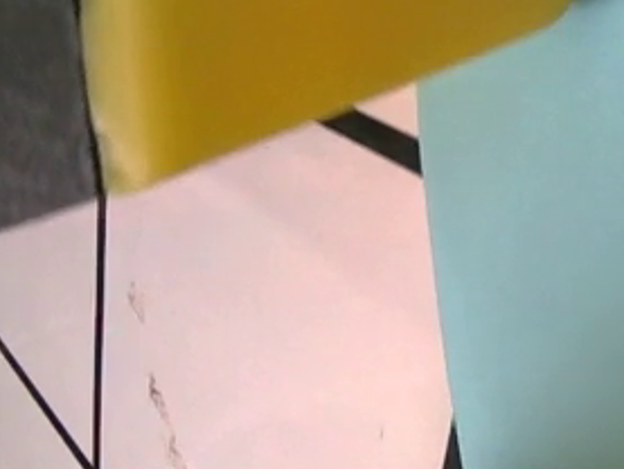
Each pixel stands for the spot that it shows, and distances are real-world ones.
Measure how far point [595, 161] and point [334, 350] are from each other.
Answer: A string stretched from point [595, 161] to point [334, 350] would measure 52 millimetres.
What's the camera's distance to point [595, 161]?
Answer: The z-distance from the camera to point [595, 161] is 73 millimetres.
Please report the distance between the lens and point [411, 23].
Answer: Along the camera's viewing axis, point [411, 23] is 62 millimetres out.
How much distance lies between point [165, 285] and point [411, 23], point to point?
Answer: A straight line from point [165, 285] to point [411, 23] would be 102 millimetres long.
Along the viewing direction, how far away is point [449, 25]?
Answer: The depth of point [449, 25] is 64 millimetres.
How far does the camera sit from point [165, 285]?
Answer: From the lens, point [165, 285] is about 157 millimetres away.
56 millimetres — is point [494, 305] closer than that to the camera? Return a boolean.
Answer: false
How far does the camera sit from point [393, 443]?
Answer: The estimated depth of point [393, 443] from the camera is 108 millimetres.
